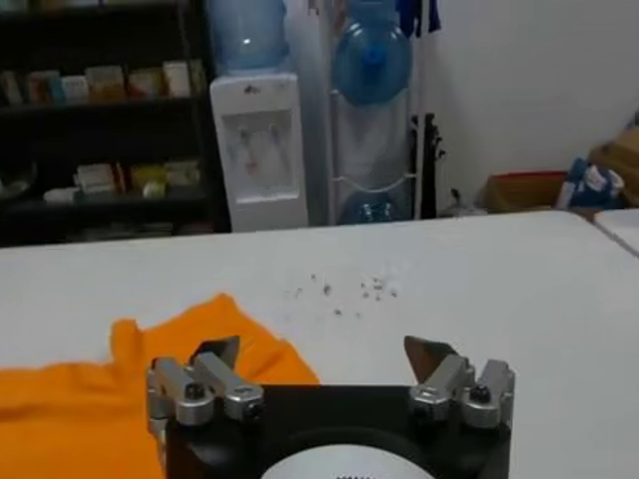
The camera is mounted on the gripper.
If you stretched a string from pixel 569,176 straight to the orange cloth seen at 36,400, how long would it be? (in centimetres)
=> 197.8 centimetres
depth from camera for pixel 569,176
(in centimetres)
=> 181.1 centimetres
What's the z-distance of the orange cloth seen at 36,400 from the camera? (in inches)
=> 13.2 inches
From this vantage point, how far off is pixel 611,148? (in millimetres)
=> 1841 millimetres
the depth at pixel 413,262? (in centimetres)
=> 49.7 centimetres
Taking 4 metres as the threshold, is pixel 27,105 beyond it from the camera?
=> nope
